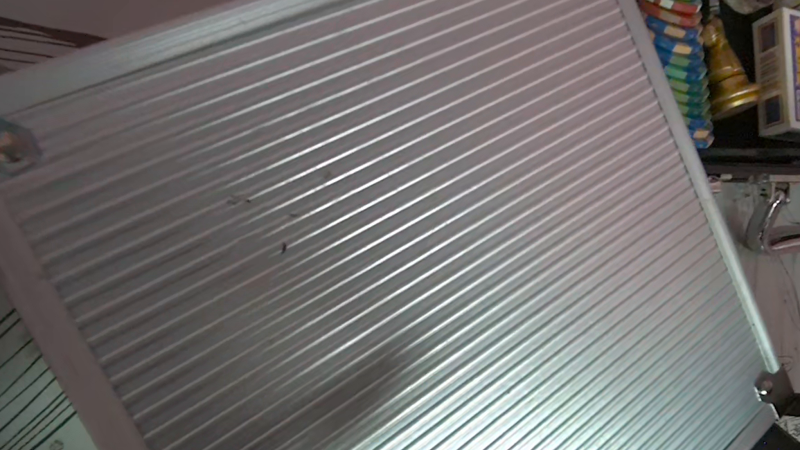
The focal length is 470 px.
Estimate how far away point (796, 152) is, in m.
0.24
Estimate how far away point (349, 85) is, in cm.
13.4
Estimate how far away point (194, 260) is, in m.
0.12
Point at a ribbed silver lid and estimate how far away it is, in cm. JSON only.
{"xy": [365, 248], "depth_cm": 13.4}
